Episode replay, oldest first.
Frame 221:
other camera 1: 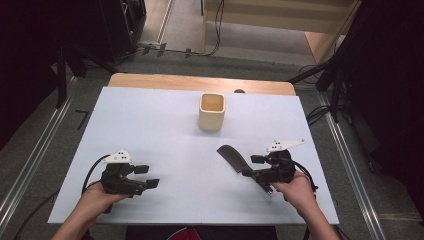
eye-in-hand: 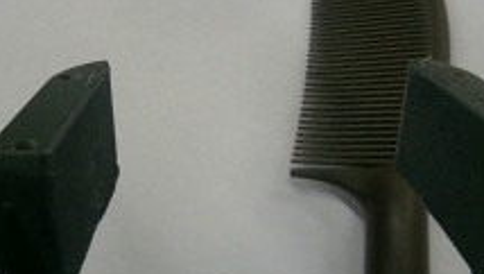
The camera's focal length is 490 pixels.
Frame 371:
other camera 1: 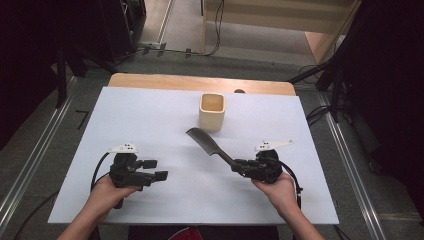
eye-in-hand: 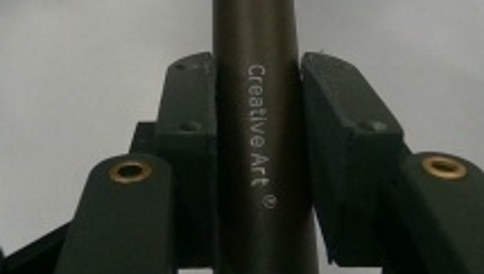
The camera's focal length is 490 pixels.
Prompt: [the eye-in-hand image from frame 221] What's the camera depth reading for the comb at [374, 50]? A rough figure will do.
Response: 0.18 meters

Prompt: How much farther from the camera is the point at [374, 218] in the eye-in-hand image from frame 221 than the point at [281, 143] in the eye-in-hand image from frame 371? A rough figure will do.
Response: 0.07 meters

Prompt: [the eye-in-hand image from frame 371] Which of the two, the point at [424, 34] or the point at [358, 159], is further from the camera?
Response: the point at [424, 34]

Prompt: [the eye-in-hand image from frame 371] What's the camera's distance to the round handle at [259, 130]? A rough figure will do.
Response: 0.09 meters

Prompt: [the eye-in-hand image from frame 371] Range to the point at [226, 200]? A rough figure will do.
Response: 0.08 meters

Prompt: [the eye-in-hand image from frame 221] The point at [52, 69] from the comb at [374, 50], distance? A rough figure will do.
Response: 0.15 meters

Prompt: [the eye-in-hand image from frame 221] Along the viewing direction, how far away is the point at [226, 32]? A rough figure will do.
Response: 0.21 meters

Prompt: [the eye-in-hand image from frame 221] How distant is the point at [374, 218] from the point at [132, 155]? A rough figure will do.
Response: 0.10 meters

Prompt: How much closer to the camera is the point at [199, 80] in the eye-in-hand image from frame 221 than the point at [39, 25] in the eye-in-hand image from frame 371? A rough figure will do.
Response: 0.05 meters

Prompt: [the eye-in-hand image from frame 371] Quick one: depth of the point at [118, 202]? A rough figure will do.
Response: 0.06 meters

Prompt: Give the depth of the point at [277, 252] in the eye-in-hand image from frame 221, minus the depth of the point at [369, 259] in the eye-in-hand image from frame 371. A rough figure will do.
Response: 0.09 meters

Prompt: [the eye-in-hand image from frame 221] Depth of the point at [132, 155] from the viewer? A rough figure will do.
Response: 0.20 meters

